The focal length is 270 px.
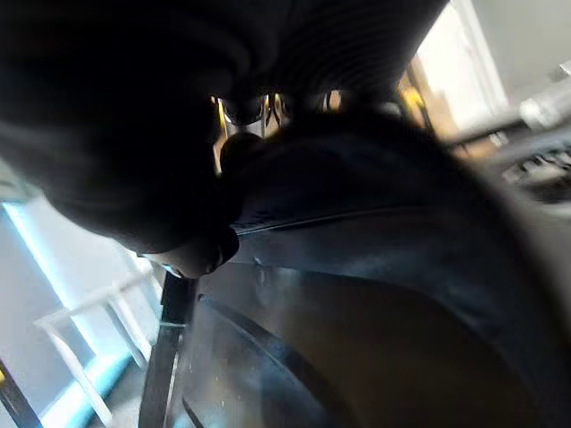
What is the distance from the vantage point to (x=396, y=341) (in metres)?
0.079

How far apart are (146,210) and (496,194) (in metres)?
0.082

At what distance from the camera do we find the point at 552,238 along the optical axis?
0.080 metres

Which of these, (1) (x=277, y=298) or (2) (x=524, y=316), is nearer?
(2) (x=524, y=316)

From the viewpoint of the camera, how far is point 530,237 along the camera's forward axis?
6.3 centimetres

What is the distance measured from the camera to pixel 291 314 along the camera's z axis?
109 millimetres

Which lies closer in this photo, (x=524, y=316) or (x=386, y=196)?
(x=524, y=316)

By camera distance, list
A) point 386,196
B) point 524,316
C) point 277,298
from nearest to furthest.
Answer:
point 524,316, point 386,196, point 277,298

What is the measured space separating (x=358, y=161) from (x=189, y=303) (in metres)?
0.149

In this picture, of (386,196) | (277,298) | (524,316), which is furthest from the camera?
(277,298)

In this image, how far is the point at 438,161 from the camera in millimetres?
72

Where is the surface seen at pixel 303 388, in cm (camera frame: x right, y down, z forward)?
(0.7, 6.6, 10.0)

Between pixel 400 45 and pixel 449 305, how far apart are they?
0.068 m

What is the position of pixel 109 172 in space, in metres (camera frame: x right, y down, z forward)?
(-0.033, -0.008, 0.051)

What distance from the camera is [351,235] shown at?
94mm

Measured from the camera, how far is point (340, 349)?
0.092m

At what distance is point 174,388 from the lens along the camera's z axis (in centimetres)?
18.3

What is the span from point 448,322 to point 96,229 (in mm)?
98

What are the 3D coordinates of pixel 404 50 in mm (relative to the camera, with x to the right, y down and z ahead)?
(31, -43, 75)

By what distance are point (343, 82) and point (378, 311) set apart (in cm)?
6.8

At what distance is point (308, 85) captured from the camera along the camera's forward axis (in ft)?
0.244

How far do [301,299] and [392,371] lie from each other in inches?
1.57

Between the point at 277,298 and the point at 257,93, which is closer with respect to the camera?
the point at 257,93
